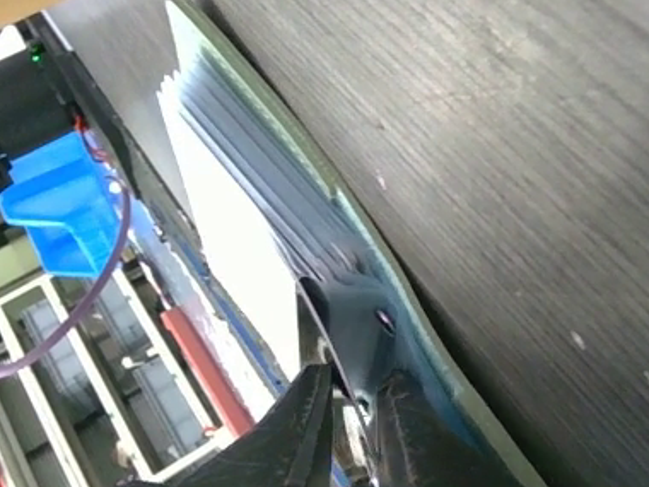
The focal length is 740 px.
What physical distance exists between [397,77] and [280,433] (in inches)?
2.04

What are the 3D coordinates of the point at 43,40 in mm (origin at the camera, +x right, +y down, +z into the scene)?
(-187, -135, 515)

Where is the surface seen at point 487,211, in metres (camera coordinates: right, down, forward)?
(0.021, -0.004, 0.094)

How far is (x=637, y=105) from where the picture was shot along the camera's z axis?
6.1cm

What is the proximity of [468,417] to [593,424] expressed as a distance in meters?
0.03

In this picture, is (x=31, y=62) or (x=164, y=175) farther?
(x=31, y=62)

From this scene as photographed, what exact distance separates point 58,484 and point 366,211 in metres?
4.33

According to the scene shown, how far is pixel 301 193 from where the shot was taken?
0.15 meters

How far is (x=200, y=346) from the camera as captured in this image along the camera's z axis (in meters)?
0.88

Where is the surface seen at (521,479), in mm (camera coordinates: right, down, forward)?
(33, 40, 120)

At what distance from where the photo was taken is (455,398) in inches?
4.99

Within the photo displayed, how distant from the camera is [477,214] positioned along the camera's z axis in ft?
0.32

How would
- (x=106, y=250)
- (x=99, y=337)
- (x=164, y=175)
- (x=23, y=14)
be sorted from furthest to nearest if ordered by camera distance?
(x=99, y=337), (x=106, y=250), (x=164, y=175), (x=23, y=14)

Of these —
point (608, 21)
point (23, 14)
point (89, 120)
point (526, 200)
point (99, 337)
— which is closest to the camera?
point (608, 21)

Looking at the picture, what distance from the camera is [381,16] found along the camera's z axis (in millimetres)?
93

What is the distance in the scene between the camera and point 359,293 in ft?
0.46

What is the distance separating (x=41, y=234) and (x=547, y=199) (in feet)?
3.12

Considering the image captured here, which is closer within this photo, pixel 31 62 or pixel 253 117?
pixel 253 117

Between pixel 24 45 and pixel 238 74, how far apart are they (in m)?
0.47

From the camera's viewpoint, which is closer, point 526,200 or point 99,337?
point 526,200

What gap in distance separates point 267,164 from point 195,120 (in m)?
0.02

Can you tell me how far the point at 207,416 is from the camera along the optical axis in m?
4.07

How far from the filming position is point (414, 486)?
8.3 centimetres
